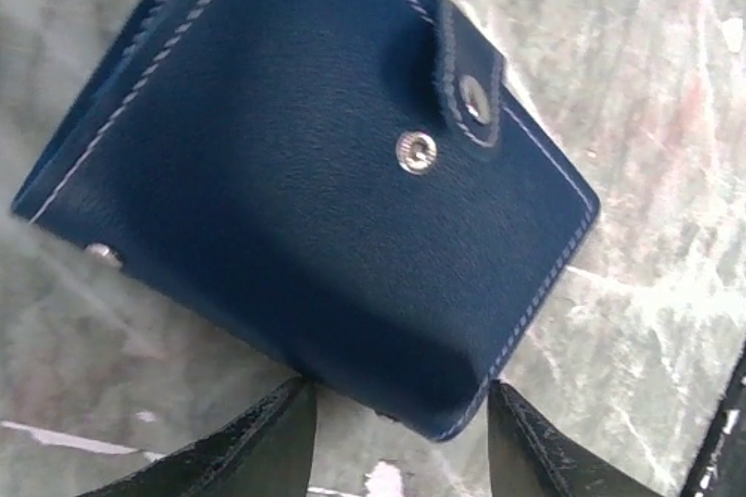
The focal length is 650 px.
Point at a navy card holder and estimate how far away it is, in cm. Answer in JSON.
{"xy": [303, 164], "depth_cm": 12.3}
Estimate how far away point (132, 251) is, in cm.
11.2
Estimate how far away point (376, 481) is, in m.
0.171
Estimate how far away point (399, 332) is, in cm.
14.2
